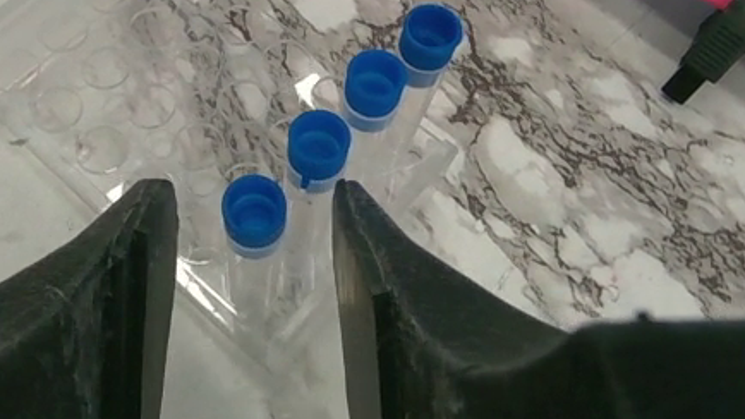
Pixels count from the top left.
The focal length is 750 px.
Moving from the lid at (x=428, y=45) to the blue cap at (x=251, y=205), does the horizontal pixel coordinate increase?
no
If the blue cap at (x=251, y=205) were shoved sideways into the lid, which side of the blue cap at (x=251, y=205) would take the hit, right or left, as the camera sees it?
right
